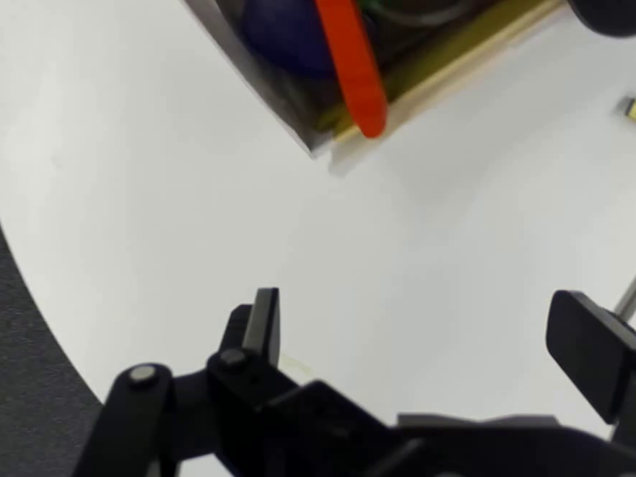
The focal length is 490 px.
- How far is pixel [12, 182] from me, looking through this camera? I need it in centimeters. Leave out the unit.
= 38.8
- what is distance of the white table at [424, 224] to the camera
I need it in centimeters. Leave out the unit.
= 37.5
- Determine the distance from pixel [432, 361] to the white box at [220, 29]. I need it in centimeters. Leave out the unit.
= 32.7
- Of pixel [513, 397] and the white box at [220, 29], which one is farther from the camera?
= pixel [513, 397]
